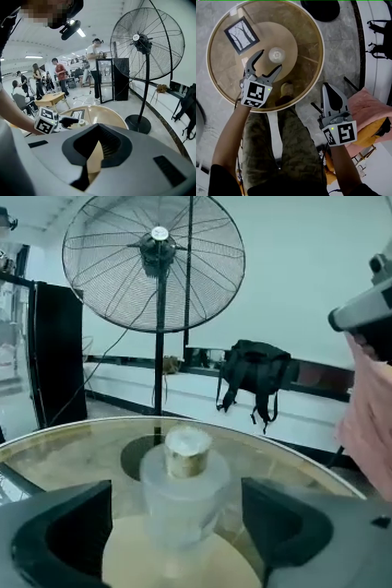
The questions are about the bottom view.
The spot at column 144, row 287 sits 61.5 cm from the camera.
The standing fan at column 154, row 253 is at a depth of 56.8 cm.
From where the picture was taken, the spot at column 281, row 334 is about 117.3 cm away.
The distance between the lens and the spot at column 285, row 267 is 100.7 cm.
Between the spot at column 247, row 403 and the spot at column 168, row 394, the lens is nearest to the spot at column 247, row 403.
